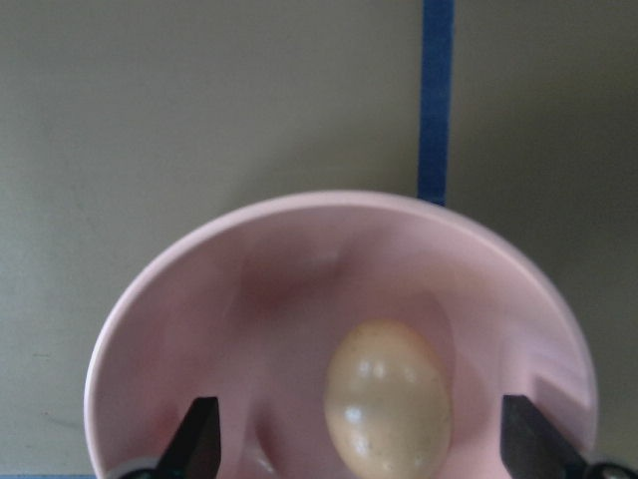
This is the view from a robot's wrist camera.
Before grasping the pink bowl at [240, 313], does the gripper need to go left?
yes

